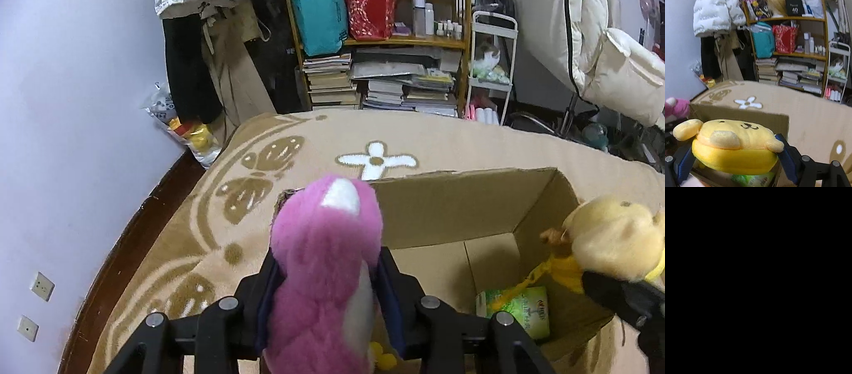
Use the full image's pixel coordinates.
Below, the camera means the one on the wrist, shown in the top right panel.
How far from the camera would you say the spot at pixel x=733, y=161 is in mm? 72
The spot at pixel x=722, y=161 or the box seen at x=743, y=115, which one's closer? spot at pixel x=722, y=161
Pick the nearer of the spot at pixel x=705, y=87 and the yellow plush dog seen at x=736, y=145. yellow plush dog seen at x=736, y=145
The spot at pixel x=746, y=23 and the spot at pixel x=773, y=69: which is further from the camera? spot at pixel x=773, y=69
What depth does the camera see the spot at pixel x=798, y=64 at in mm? 1021
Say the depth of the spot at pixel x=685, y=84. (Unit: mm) 1083
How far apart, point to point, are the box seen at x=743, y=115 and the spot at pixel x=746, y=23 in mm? 960
